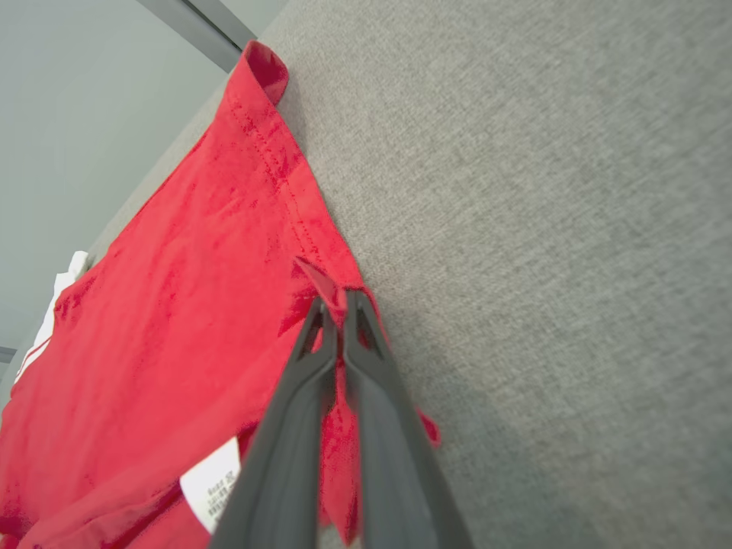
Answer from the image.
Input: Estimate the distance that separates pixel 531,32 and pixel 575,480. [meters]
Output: 0.129 m
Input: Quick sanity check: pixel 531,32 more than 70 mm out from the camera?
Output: yes
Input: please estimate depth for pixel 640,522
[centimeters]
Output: 7.7 cm
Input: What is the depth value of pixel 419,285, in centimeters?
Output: 11.8 cm
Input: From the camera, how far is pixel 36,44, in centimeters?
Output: 46.1 cm
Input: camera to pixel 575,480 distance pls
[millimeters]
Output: 84 mm
